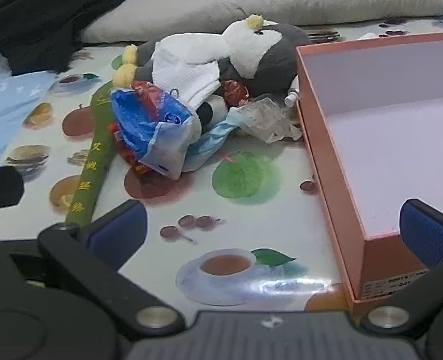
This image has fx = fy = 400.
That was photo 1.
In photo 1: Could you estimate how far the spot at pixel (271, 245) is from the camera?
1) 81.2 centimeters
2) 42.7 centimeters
2
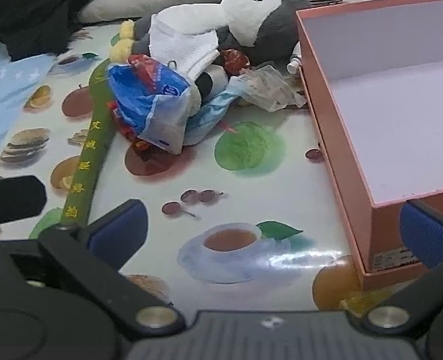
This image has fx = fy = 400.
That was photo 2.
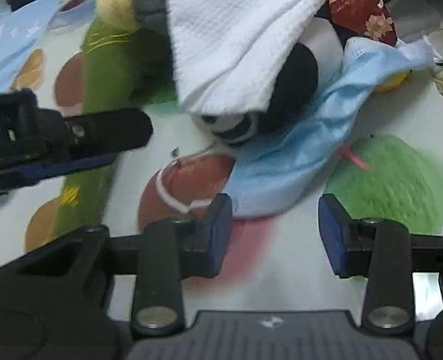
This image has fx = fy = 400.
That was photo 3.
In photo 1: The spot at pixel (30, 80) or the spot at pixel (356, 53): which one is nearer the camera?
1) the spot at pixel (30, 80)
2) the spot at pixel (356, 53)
2
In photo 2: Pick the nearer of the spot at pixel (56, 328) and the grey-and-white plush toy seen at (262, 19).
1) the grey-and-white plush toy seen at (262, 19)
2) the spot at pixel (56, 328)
2
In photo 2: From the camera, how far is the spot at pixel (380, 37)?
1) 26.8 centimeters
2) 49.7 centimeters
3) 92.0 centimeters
2
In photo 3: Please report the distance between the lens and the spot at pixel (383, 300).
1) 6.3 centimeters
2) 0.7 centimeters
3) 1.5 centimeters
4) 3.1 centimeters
1
